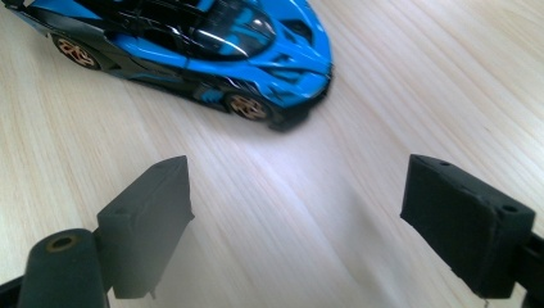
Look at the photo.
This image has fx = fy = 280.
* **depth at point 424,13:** 7 in
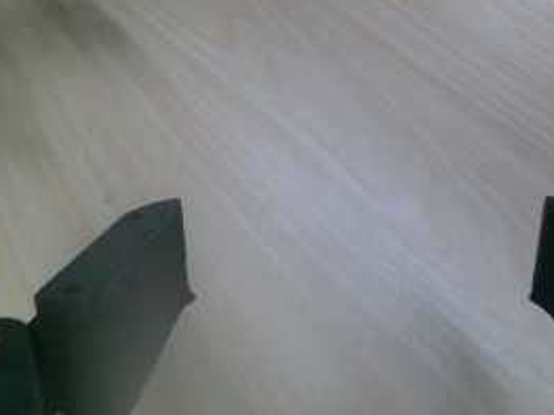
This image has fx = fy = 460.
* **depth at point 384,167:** 7 in
